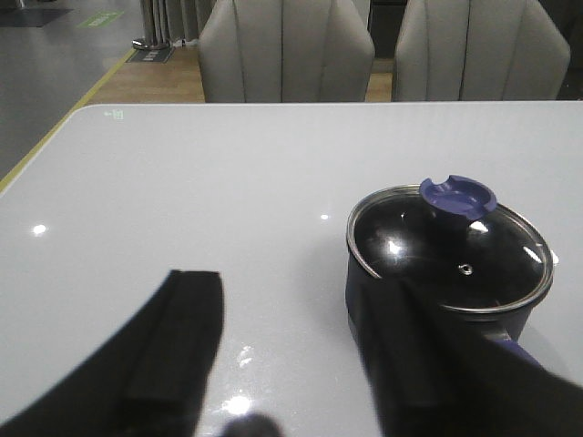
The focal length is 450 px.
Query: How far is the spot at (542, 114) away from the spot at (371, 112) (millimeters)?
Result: 325 millimeters.
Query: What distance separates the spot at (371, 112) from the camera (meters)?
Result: 0.85 meters.
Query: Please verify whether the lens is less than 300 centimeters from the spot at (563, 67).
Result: Yes.
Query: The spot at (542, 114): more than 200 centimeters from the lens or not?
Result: No.
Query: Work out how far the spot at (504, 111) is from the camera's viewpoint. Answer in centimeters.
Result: 87 centimeters.
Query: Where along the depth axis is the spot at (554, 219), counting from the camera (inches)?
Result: 23 inches.
